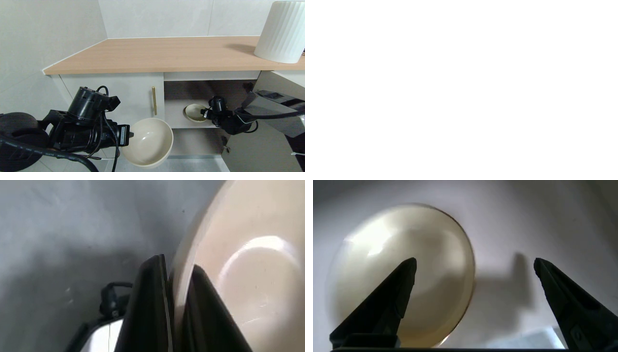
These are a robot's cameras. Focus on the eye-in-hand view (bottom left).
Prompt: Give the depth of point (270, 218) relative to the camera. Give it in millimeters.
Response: ~161mm

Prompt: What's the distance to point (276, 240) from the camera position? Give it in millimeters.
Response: ~171mm

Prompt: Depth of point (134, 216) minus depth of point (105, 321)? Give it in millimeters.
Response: ~252mm

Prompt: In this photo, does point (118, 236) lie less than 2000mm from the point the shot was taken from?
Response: yes

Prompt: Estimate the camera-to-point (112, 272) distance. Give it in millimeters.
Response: ~748mm

